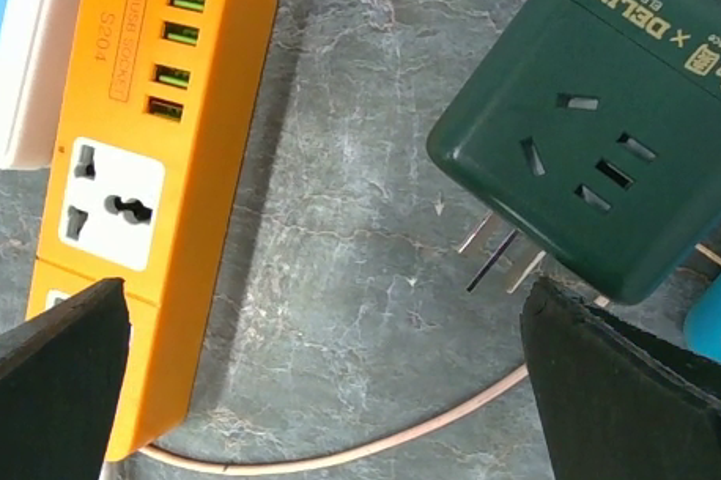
**To move the orange power strip seen at x=175, y=22 to the centre of the picture, should it be slid left or right?**
right

**To crop the green adapter seen at x=633, y=103 out of the photo while keeping the orange power strip seen at x=175, y=22, which edge should you trim from: bottom or top?**
bottom

**Which way, left or right, would the orange power strip seen at x=175, y=22 travel in the picture if someone kicked it straight away from the green adapter seen at x=633, y=103?**
left

**Fill the blank with left or right so the sentence is incorrect for the camera view: 'The gripper is not to the ___ of the green adapter seen at x=633, y=103.'**
left

**If the green adapter seen at x=633, y=103 and the orange power strip seen at x=175, y=22 swapped places, would the green adapter seen at x=633, y=103 end up farther from the camera than it is now?**
yes

**Suppose you skip the orange power strip seen at x=175, y=22 except when it is farther from the camera than the green adapter seen at x=633, y=103. Do you skip the orange power strip seen at x=175, y=22?**
no

